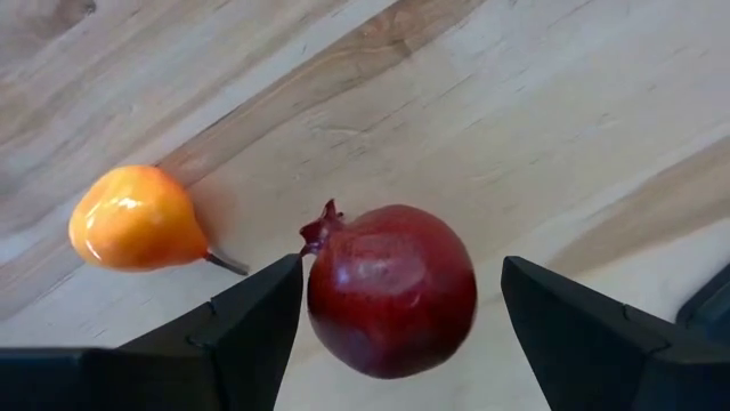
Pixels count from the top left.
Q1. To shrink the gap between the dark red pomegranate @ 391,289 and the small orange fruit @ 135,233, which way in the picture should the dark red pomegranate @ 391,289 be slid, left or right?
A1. Left

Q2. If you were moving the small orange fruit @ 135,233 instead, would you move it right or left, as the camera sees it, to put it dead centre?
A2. Right

